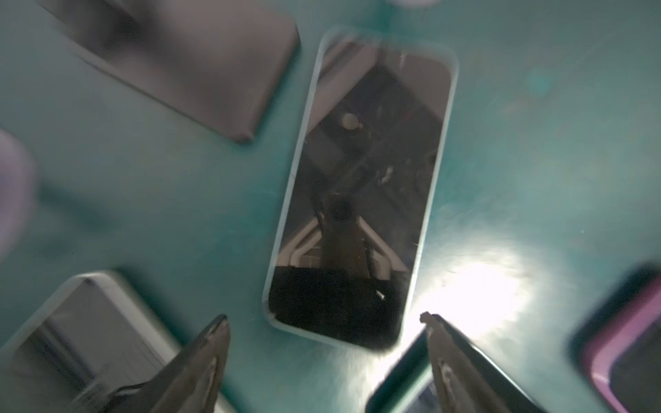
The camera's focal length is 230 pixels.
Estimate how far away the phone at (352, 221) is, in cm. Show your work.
True size ≈ 15.8 cm
Opposite edges: (326, 341), (393, 43)
Size in pixels = √((393 - 326)² + (341 - 43)²) = 305 px
Distance from the camera = focal length · true size / size in pixels = 230 · 15.8 / 305 = 11.9 cm
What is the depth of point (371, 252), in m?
0.124
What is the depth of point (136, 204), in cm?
13.1
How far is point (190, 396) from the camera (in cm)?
7.0
